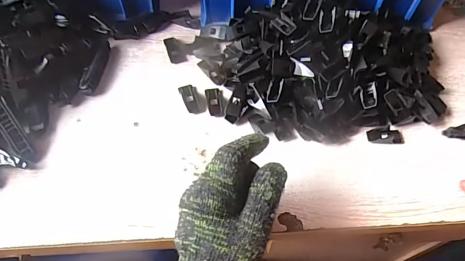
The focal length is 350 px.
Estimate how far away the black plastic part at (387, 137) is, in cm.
42.3
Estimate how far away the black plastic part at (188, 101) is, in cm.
42.9
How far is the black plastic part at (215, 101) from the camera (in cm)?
42.8
